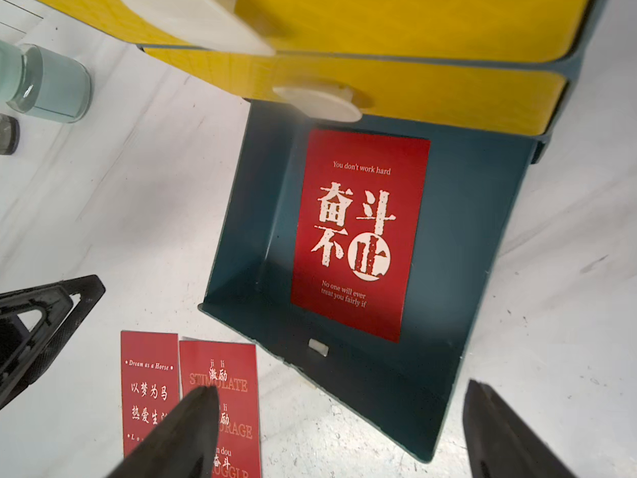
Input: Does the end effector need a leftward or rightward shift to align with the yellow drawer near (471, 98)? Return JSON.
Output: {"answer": "right"}
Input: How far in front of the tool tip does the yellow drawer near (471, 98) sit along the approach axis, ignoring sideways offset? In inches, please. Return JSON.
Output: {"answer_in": 2.6}
